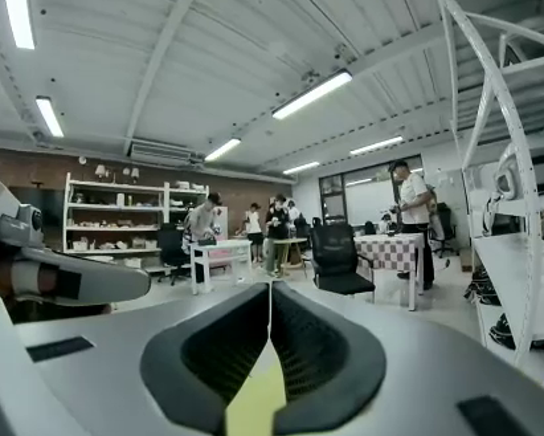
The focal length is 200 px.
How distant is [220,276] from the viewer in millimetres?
3799

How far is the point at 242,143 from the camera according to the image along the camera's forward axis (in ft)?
13.79

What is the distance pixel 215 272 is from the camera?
406.2 cm

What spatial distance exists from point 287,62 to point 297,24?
53.0cm

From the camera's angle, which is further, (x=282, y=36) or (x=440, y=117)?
(x=440, y=117)

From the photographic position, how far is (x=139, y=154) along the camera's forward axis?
342.9 centimetres

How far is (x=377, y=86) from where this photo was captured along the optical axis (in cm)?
229.7

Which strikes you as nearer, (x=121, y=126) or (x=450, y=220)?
(x=121, y=126)

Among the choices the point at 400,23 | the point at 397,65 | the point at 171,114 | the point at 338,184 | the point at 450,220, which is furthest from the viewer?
the point at 338,184

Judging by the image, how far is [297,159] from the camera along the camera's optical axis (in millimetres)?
4924

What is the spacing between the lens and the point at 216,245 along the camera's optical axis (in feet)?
8.36

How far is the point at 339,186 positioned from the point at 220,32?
14.177 feet

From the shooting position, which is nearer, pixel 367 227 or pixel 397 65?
pixel 397 65

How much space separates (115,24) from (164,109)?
159.4 centimetres

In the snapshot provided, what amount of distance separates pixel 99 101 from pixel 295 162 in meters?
4.30

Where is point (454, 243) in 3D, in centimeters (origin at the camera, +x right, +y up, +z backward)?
(390.0, -68.5, -347.5)

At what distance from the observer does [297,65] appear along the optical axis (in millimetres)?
1928

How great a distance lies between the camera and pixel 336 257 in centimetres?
194.3

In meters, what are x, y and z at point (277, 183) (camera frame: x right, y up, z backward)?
(0.163, 1.044, -6.042)

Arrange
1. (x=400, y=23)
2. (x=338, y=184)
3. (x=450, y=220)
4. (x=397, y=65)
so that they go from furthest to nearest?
(x=338, y=184), (x=450, y=220), (x=397, y=65), (x=400, y=23)

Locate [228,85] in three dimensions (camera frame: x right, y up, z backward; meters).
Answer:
(-0.582, 1.715, -2.231)

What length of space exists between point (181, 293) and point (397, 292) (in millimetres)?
2958

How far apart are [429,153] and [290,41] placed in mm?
4087
